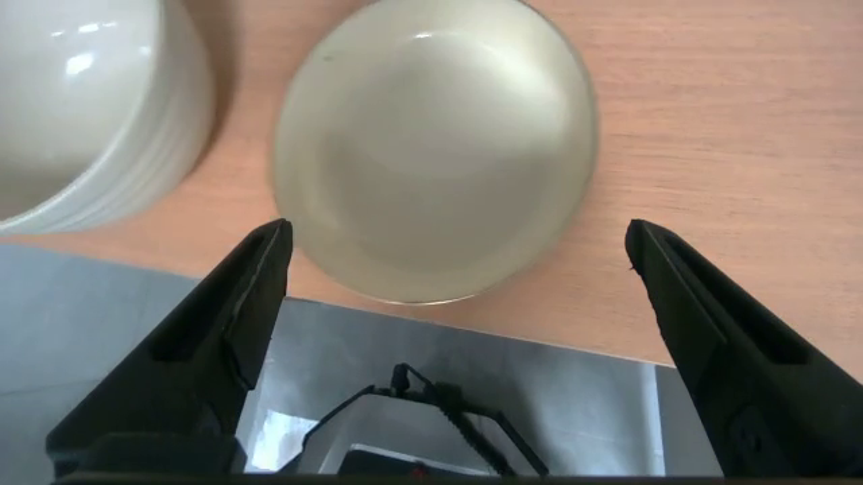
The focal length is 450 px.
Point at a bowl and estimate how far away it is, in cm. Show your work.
Location: (436, 148)
Opposite edges: (274, 152), (596, 152)
Size in pixels = 596 - 274 = 322 px
Real size ≈ 15.4 cm
Depth = focal length * real size / size in pixels = 450 * 15.4 / 322 = 21.5 cm
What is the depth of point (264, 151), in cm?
23.4
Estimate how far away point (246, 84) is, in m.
0.240
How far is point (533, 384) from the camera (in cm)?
102.9
